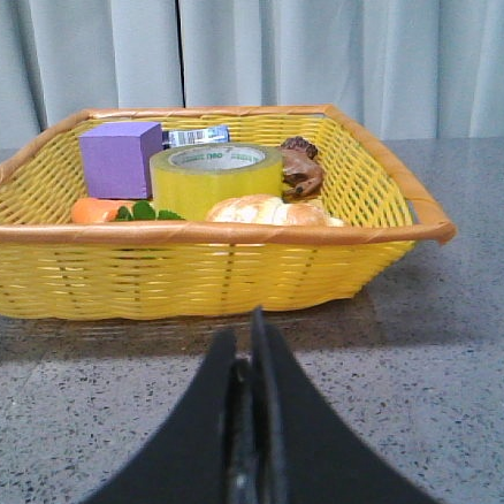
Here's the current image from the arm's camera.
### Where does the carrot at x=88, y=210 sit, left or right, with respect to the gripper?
left

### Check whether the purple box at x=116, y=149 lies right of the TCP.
no

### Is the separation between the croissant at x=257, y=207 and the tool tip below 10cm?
no

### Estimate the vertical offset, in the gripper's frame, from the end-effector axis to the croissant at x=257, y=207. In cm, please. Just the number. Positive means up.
-4.0

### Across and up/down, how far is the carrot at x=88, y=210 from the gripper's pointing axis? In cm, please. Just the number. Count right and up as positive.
[-11.4, -6.9]

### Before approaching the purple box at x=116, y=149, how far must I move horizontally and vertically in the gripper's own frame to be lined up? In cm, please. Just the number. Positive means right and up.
[-11.3, -5.0]

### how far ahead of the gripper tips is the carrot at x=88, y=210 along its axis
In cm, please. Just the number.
29.0

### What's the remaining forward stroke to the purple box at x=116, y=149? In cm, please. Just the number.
39.8

